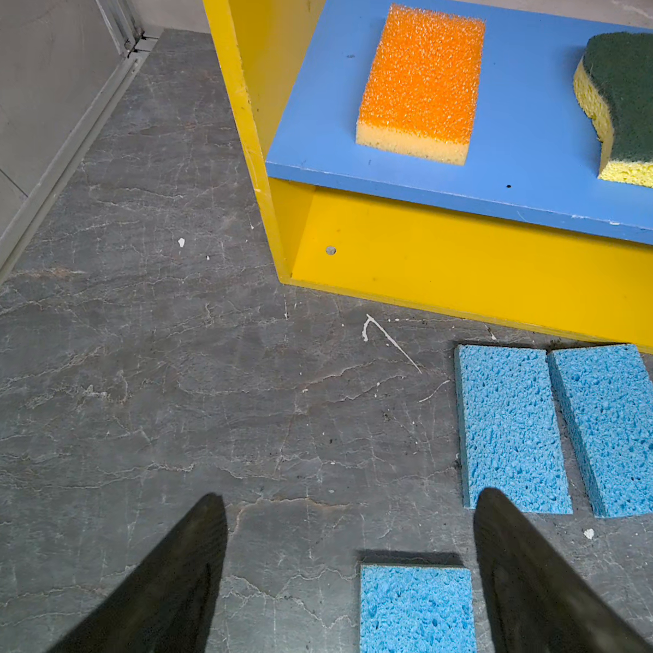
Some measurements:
1. Excluding the object nearer the right edge of the view, which one remains, the light-blue sponge at column 415, row 601 or the blue sponge at column 634, row 467? Format: JSON
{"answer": "the light-blue sponge"}
2. Which of the gripper's sides, left or right, faces the light-blue sponge at column 415, row 601 from the wrist camera's view? Format: JSON
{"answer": "right"}
3. From the camera's view, if the gripper moved a little rightward, would the space between it and the blue sponge at column 634, row 467 get larger or smaller? Format: JSON
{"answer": "smaller"}
